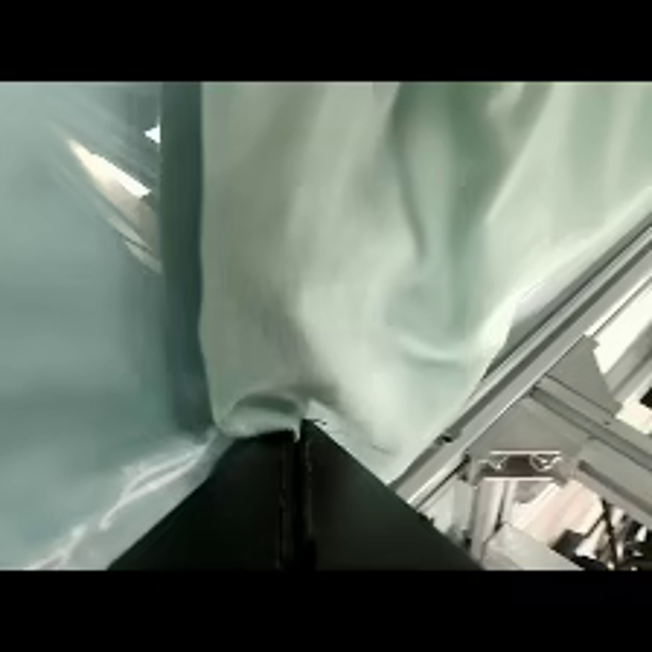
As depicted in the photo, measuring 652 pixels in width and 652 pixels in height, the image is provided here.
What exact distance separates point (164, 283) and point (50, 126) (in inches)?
1.44

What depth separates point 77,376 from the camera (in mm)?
125

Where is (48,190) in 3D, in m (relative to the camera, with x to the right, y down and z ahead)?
(-0.038, -0.022, 0.103)

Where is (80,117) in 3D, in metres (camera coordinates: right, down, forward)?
(-0.032, -0.032, 0.101)

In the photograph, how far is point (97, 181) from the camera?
108mm

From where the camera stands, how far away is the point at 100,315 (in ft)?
0.399

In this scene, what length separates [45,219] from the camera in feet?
0.345

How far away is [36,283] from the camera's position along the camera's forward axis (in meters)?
0.110

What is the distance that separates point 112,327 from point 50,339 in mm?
11

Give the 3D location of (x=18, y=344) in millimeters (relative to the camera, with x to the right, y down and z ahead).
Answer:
(-46, 1, 113)

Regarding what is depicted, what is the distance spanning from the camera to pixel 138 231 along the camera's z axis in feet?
0.387

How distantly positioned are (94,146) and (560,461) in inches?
9.82

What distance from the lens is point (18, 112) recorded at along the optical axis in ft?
0.310

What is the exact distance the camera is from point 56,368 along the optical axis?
0.121m

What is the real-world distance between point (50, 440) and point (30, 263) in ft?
0.123

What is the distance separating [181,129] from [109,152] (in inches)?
0.52

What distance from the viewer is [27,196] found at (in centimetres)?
10.1
